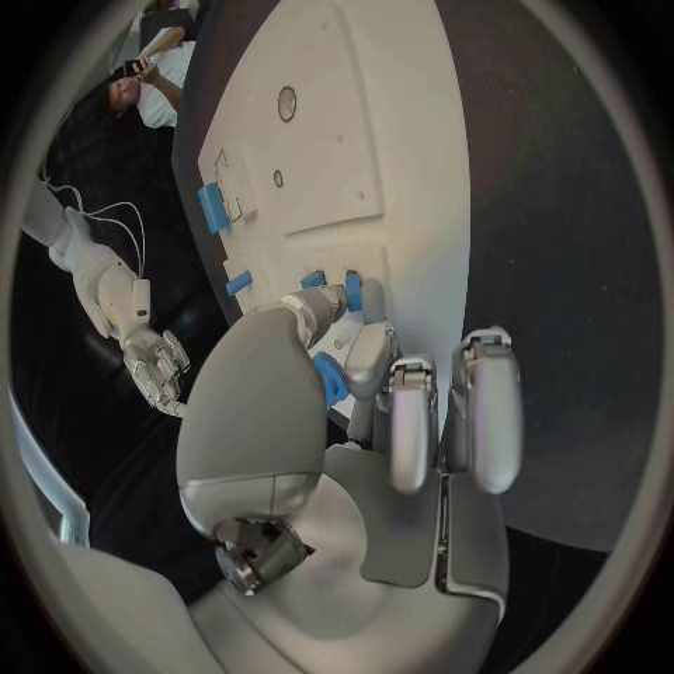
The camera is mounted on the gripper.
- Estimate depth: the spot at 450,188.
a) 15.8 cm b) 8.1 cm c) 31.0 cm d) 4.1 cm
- b)
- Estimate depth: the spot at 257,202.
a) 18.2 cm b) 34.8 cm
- a)
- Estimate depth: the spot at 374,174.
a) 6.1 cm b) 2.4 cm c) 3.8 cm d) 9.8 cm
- d)
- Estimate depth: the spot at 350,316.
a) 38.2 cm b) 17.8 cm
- b)
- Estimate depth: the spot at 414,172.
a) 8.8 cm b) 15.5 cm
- a)
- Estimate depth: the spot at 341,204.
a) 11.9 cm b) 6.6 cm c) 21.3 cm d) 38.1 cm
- a)
